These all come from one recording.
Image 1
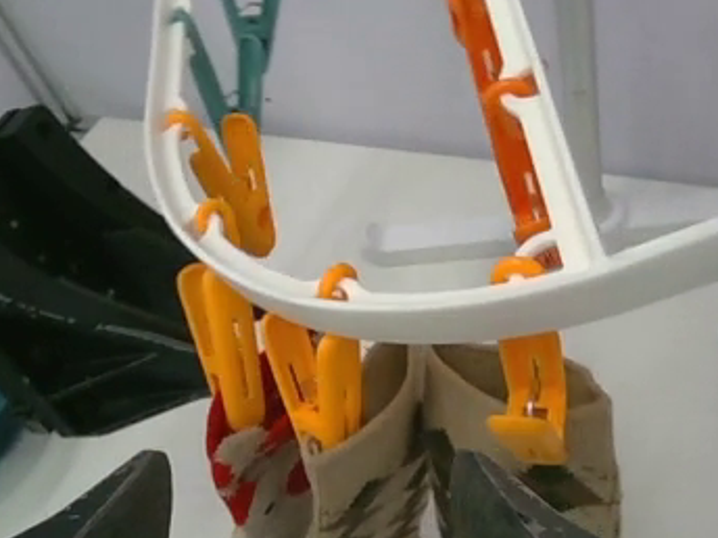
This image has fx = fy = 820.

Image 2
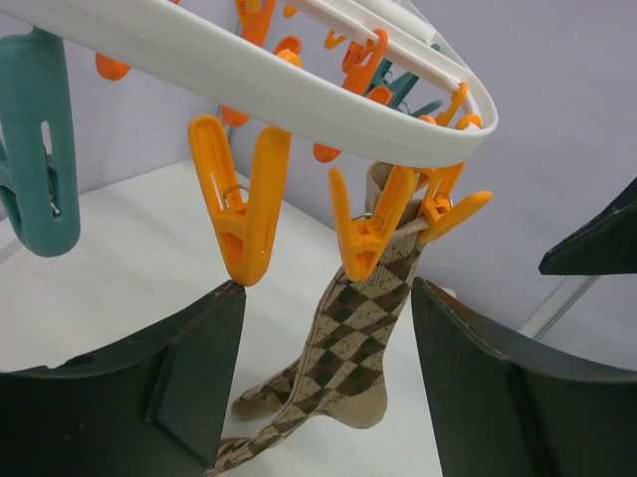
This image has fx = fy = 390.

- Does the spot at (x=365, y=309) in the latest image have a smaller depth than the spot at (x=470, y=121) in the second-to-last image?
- Yes
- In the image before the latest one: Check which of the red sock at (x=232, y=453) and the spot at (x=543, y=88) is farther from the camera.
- The red sock at (x=232, y=453)
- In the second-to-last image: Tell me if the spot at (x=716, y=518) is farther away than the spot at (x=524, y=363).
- Yes
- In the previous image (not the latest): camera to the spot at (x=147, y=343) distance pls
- 0.28 m
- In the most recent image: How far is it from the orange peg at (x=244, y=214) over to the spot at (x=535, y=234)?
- 0.60 m
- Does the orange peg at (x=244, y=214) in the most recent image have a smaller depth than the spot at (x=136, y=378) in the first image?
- Yes
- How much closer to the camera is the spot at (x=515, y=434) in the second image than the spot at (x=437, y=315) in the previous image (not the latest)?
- 0.13 m
